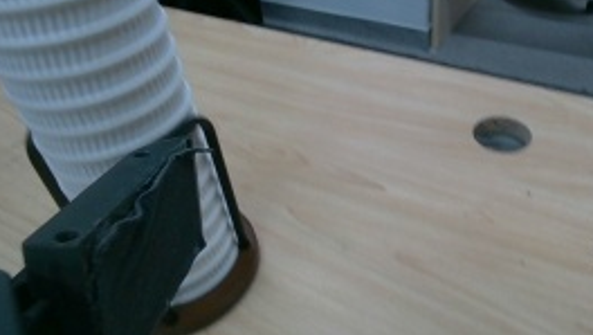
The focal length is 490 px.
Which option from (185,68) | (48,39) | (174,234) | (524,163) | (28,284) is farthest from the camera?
(185,68)

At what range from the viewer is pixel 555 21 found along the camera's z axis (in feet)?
5.606

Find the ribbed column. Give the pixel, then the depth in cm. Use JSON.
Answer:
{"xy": [52, 28], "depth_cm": 20.0}

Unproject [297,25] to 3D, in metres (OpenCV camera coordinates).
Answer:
(0.007, -0.553, 1.880)

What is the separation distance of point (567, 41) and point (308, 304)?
1678mm

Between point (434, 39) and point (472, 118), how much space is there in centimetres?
130.8

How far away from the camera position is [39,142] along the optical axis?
24.1 cm

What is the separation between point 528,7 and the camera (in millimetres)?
1814

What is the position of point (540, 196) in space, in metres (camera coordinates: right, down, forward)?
(0.182, 0.022, 0.347)

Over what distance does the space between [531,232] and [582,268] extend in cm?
4.0

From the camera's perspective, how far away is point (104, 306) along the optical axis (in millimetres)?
68

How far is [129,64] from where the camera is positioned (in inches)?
8.68

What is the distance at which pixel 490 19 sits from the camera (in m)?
1.784

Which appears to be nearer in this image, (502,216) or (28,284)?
(28,284)

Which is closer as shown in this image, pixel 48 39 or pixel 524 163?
pixel 48 39

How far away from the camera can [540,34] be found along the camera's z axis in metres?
1.652

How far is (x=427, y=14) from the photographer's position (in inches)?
62.02

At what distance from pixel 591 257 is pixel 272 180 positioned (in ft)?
0.782
